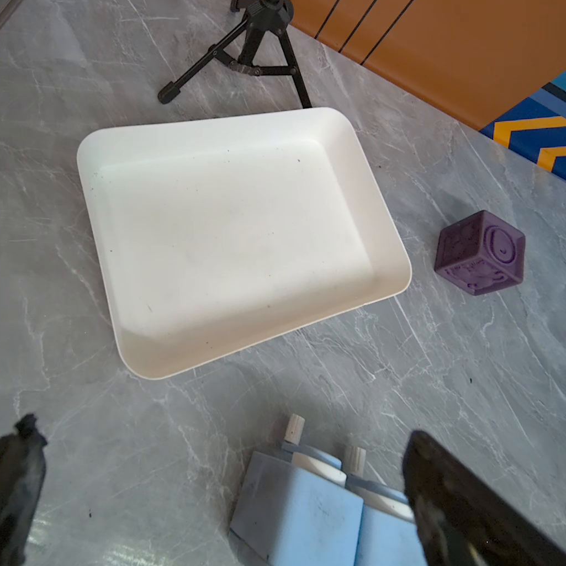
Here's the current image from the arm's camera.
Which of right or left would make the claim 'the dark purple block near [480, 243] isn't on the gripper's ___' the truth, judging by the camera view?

left

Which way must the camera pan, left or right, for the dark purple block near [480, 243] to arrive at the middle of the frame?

right

